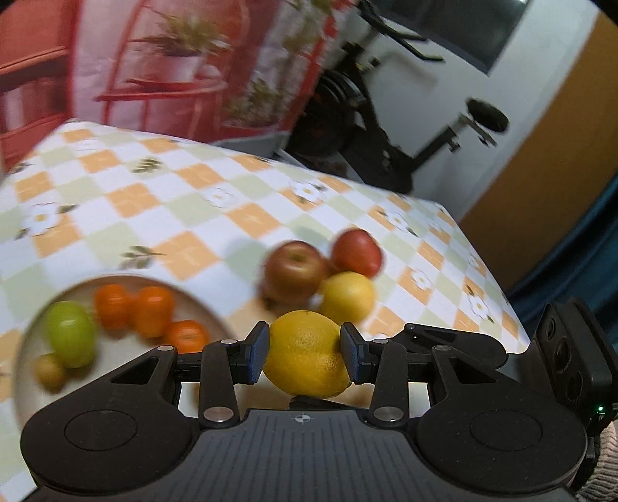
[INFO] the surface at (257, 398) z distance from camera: 22.0 cm
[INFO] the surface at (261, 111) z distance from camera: 107.0 cm
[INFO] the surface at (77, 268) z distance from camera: 22.0 cm
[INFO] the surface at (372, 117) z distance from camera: 119.1 cm
